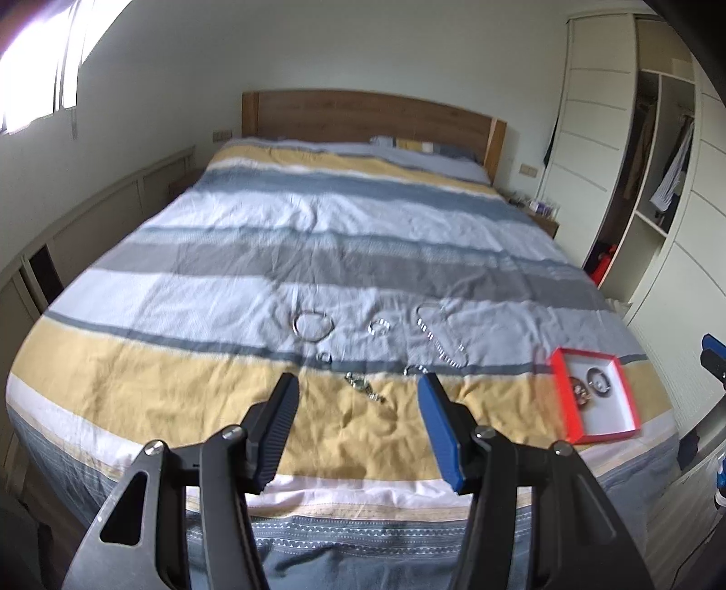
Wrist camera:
**What depth would a depth sensor at the camera report for the bed near column 227, row 400 (inches)?**
13.6 in.

**What depth would a depth sensor at the camera report for the spot at column 522, row 189 (inches)?**
73.2 in.

**What depth would a depth sensor at the camera report for the spot at column 267, row 163 (inches)?**
49.9 in.

**What depth would a depth sensor at the camera report for the spot at column 286, row 409 (inches)?**
3.9 in.

**What depth would a depth sensor at the camera report for the spot at column 516, row 346 (inches)?**
19.4 in.

**What depth would a depth sensor at the camera report for the spot at column 419, row 141 (inches)?**
64.0 in.

**Is the spot at column 588, row 358 nearer the camera than the spot at column 383, row 79, or is it the reverse?**
The spot at column 588, row 358.

**What is the true 3D distance from the spot at column 588, row 358 to the spot at column 286, row 409 (inches)?**
25.7 in.

